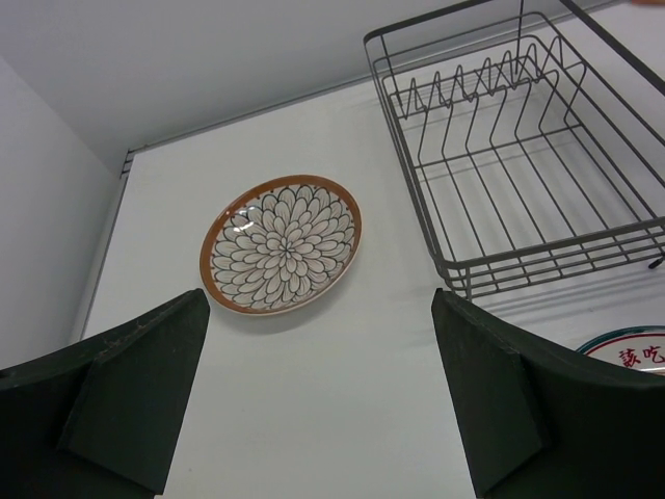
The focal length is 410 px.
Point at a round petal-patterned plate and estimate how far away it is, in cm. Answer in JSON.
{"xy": [281, 244], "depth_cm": 51.8}
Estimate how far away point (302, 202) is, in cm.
54.0
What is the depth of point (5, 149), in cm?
62.1
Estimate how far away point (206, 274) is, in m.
0.487
